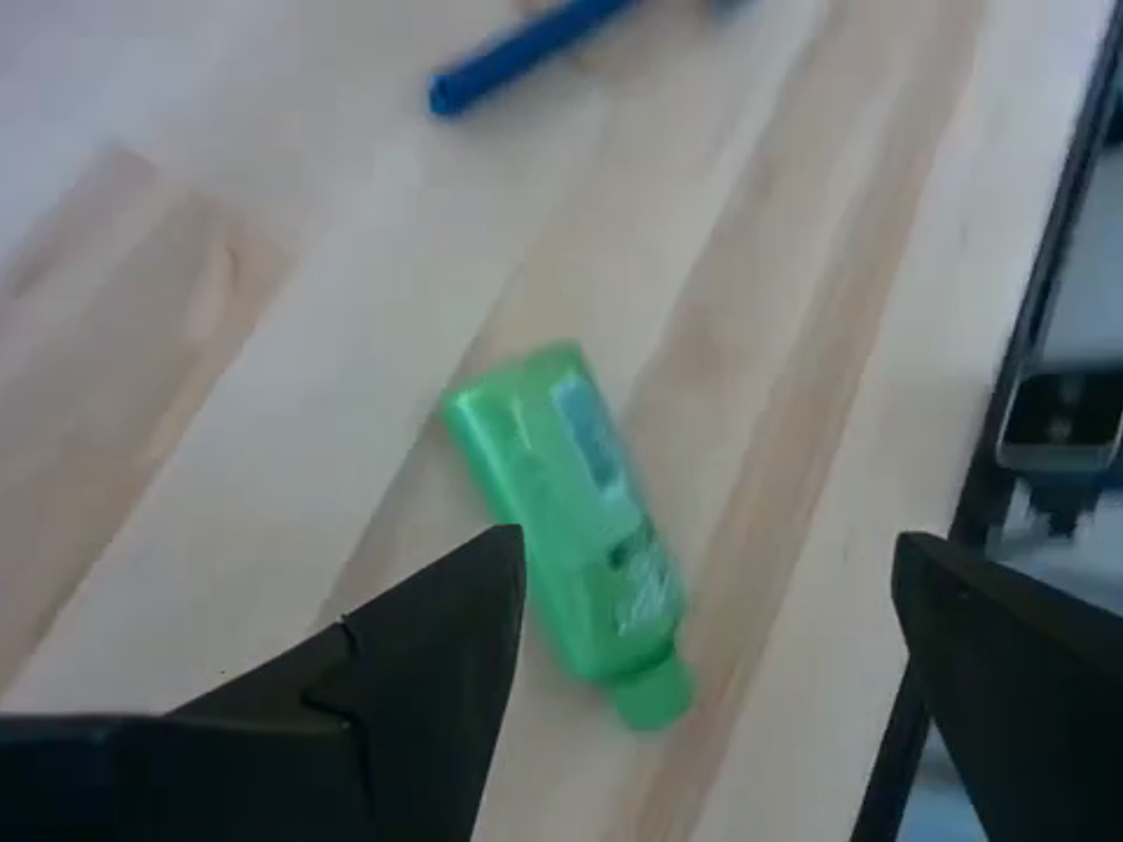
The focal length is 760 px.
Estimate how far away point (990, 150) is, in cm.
33.5
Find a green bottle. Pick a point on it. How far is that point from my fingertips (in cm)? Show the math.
Where the fingertips would meet: pixel (713, 561), depth ≈ 11.0 cm
Green bottle: pixel (525, 417), depth ≈ 17.6 cm
Forward = object depth - fingertip depth = 17.6 - 11.0 = 6.6 cm
Right of the fingertips ≈ -3.7 cm
Down from the fingertips ≈ -2.2 cm
Distance = √(forward² + right² + down²) = √(6.6² + (-3.7)² + (-2.2)²) = 7.9 cm
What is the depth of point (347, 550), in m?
0.177
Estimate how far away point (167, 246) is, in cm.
16.0
